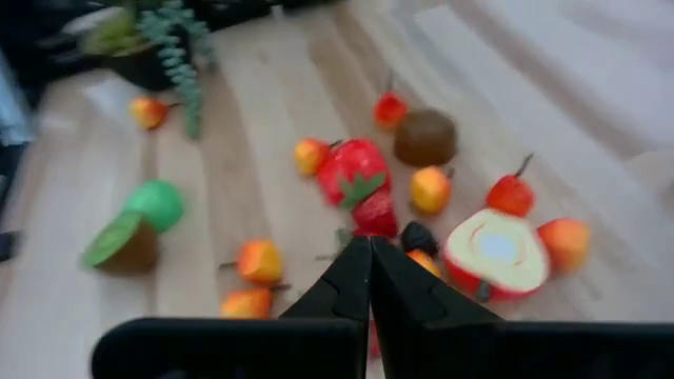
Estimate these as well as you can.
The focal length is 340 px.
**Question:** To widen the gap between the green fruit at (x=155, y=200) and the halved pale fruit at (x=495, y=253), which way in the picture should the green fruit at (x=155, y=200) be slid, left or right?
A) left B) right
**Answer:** A) left

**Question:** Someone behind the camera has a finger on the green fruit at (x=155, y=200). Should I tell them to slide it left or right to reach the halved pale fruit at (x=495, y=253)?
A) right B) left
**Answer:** A) right

